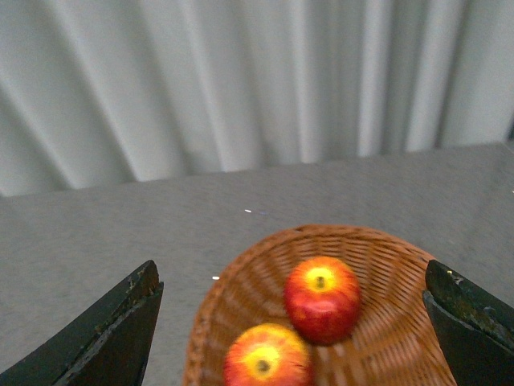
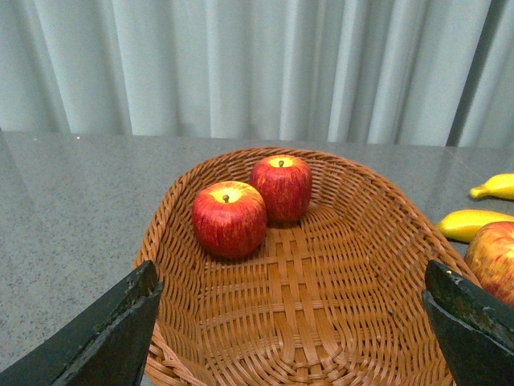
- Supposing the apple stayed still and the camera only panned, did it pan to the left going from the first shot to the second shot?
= no
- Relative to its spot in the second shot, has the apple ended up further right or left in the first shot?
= right
